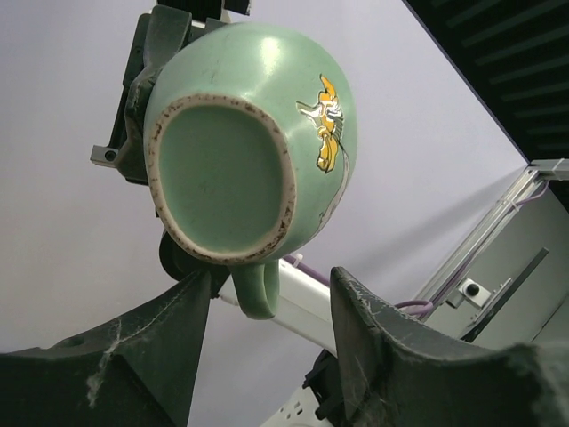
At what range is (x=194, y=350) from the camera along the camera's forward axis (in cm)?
11.9

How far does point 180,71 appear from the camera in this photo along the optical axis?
0.336 ft

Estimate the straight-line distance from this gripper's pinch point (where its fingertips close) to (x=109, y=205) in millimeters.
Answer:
529

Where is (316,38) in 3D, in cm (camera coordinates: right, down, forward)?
(4.9, -31.2, 60.4)

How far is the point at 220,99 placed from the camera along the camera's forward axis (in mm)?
88

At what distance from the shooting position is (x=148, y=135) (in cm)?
9.5

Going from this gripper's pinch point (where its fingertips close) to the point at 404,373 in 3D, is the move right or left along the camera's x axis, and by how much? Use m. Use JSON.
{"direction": "right", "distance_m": 0.027}

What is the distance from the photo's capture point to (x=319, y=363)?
0.418 metres

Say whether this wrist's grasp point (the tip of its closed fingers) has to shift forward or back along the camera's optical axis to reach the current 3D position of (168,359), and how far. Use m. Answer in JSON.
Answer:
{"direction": "back", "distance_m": 0.055}

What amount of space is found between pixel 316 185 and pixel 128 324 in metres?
0.064

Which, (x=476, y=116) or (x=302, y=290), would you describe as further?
(x=476, y=116)

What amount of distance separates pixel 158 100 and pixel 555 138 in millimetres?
2764

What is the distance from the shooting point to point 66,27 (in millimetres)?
535

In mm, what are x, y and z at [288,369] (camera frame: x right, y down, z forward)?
(-1, 312, 704)

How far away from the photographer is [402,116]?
66.0 centimetres

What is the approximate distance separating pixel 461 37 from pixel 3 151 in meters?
2.364

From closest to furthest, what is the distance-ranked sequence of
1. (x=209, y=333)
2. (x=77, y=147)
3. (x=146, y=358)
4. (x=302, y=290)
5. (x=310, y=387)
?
(x=146, y=358) → (x=302, y=290) → (x=310, y=387) → (x=77, y=147) → (x=209, y=333)

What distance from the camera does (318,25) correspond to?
0.600 m

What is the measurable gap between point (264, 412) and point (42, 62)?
74.6 centimetres

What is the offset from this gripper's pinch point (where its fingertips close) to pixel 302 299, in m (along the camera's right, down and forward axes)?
(0.021, 0.053, 0.177)

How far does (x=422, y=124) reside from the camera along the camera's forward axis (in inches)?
26.42

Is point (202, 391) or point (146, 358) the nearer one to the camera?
point (146, 358)

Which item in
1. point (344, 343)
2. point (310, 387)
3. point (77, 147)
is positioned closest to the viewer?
point (344, 343)

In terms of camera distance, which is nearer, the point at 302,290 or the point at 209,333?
the point at 302,290

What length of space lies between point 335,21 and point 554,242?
2.995 m

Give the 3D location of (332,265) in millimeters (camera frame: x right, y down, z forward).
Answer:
(87, 96, 683)

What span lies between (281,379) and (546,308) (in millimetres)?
2945
